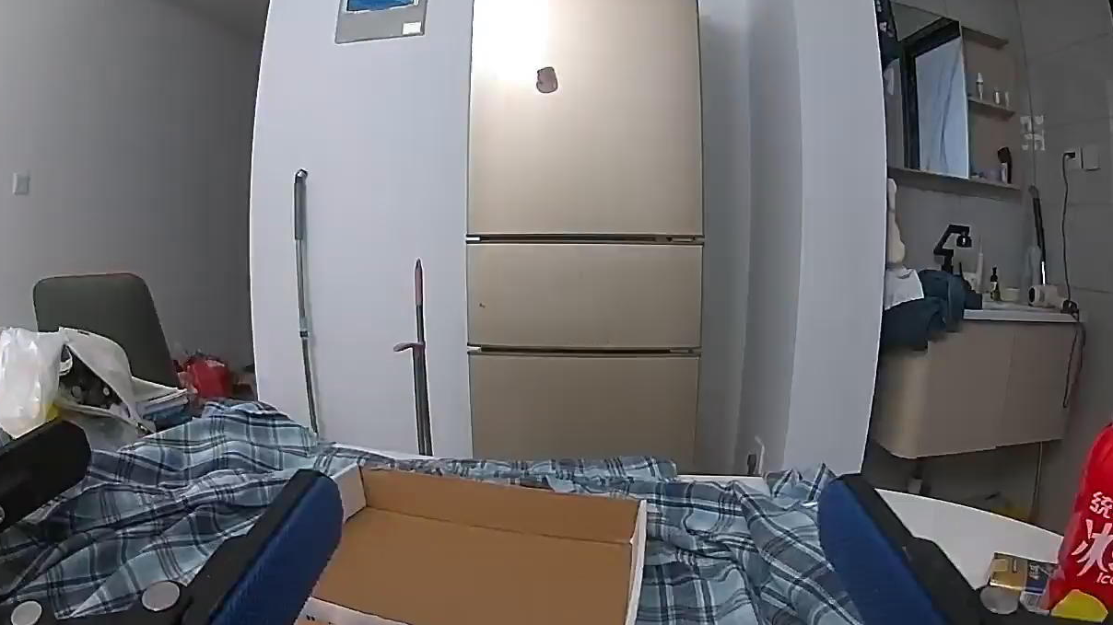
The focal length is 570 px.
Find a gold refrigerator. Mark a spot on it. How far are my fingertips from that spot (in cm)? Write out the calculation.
Where the fingertips would meet: at (580, 467), depth ≈ 12.9 cm
Gold refrigerator: at (585, 243), depth ≈ 121.6 cm
Forward = object depth - fingertip depth = 121.6 - 12.9 = 108.7 cm
Right of the fingertips ≈ 1.9 cm
Down from the fingertips ≈ -18.4 cm
Total distance = √(forward² + right² + down²) = √(108.7² + 1.9² + (-18.4)²) = 110.3 cm
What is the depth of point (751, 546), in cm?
35.0
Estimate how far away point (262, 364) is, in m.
1.800
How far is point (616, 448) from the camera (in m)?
1.266
